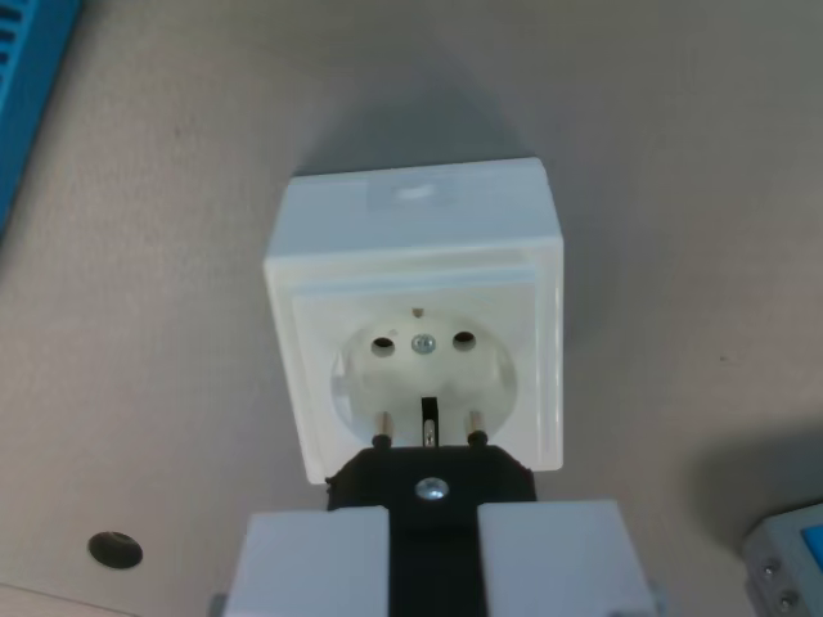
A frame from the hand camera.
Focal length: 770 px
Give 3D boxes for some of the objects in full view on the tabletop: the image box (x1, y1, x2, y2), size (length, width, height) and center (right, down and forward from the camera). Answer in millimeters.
1. white power socket: [265, 158, 563, 483], [59, 58, 50], [3, 1, 185] mm

